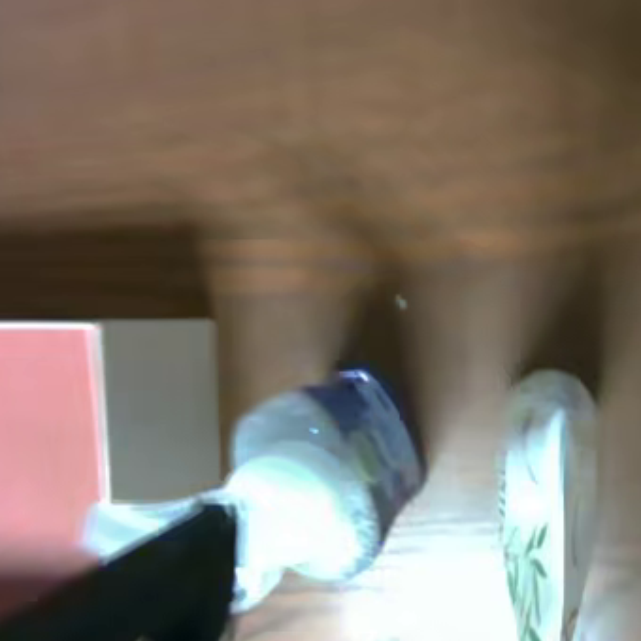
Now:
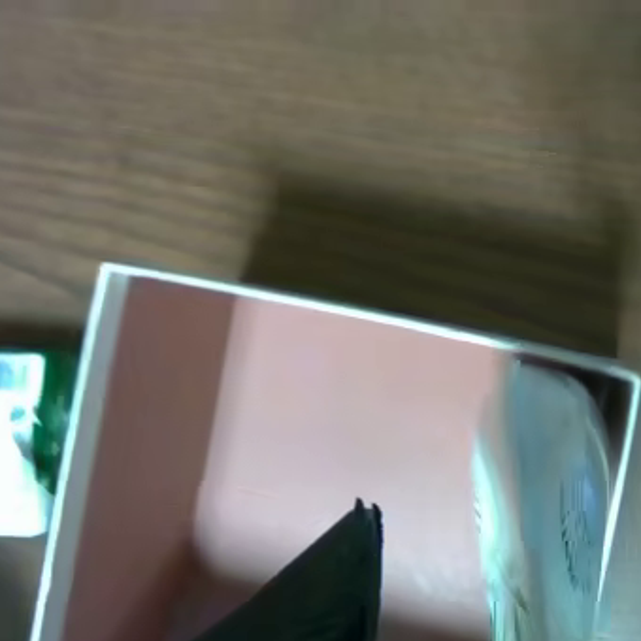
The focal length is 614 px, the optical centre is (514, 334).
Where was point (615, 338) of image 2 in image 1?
[204, 292]
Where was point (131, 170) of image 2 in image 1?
out of view
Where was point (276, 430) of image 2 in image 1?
out of view
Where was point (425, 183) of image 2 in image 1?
[25, 203]
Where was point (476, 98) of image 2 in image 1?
[47, 121]
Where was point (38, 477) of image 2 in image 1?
out of view
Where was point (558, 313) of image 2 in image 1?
[161, 285]
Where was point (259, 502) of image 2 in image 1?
out of view
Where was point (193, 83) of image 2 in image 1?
out of view
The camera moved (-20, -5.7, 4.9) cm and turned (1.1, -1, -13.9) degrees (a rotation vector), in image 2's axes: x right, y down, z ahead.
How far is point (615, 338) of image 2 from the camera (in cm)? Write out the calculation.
Same point in image 1: (204, 292)
Lens distortion: small
Corrected for the turn = (204, 292) rotated by (-1.1, 1, 13.9) degrees = (235, 233)
Shift in x = 235 − 615 = -380 px
Pixels from centre = 235 − 514 = -279 px
Depth = (focal length × move right − pixels from centre × move ahead) / shift = (614 × (-20) − (-279) × 4.9) / (-380) = (-12280 − (-1367.1)) / (-380) = -10912.9 / (-380) = 28.7 cm
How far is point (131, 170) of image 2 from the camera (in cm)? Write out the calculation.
Same point in image 1: out of view, so can't triangulate
Estimated depth ≈ 30.5 cm
